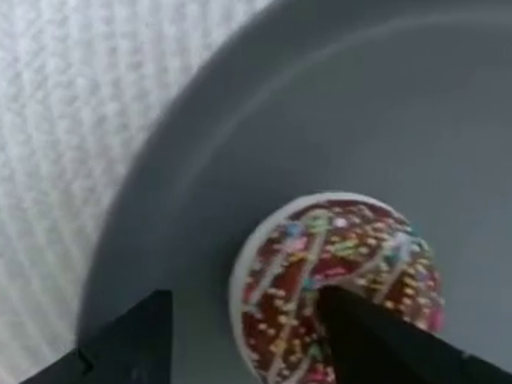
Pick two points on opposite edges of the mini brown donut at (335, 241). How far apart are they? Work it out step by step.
True size ≈ 4.5 cm
Edge pixels: (244, 359), (410, 228)
Size in the image = √((410 - 244)² + (359 - 228)²) = 211 px
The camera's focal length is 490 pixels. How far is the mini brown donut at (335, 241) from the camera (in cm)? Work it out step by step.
Depth = focal length · true size / size in the image = 490 · 4.5 / 211 = 10.5 cm
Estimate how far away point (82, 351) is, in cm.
7.2
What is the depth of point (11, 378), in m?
0.117
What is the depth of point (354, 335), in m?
0.088
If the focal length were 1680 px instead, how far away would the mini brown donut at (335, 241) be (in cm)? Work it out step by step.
Depth = focal length · true size / size in the image = 1680 · 4.5 / 211 = 35.8 cm
